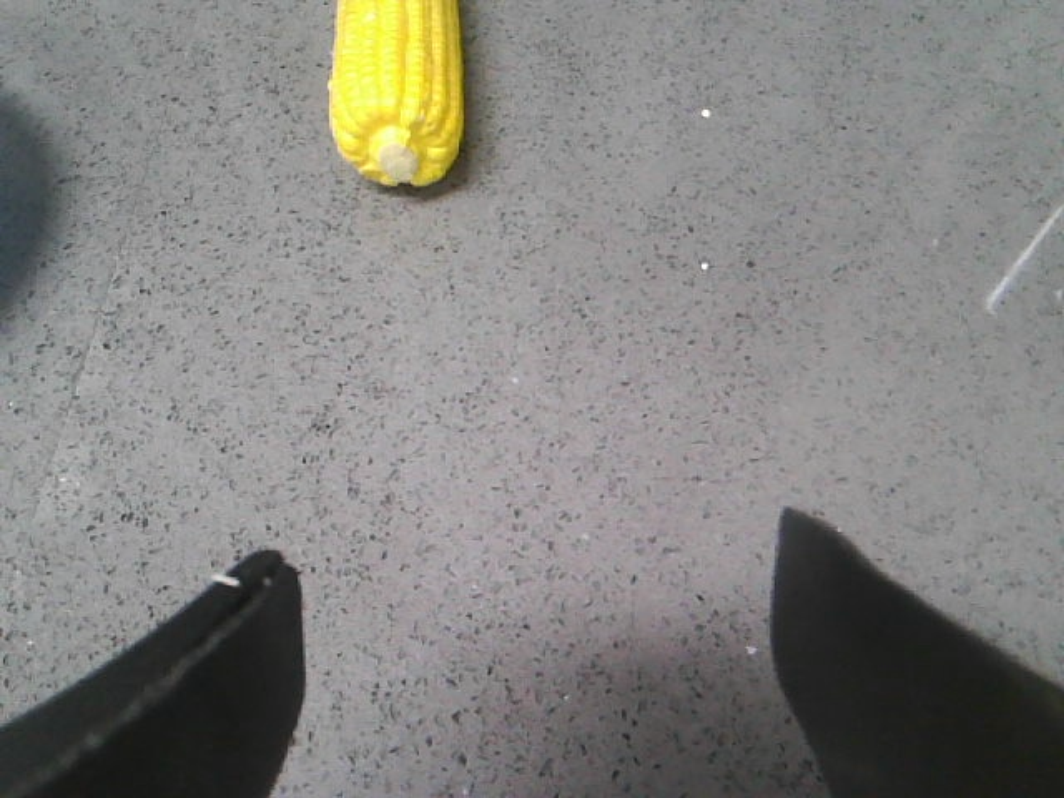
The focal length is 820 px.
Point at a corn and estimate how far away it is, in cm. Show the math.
Location: (396, 108)
Edges: (330, 93), (461, 93)
Size in the image = 461 − 330 = 131 px
True size ≈ 4.8 cm
Distance from the camera = focal length × true size ÷ size in the image = 820 × 4.8 ÷ 131 = 30.0 cm
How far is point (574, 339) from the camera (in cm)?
29.3
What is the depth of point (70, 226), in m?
0.313
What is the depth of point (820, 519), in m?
0.261
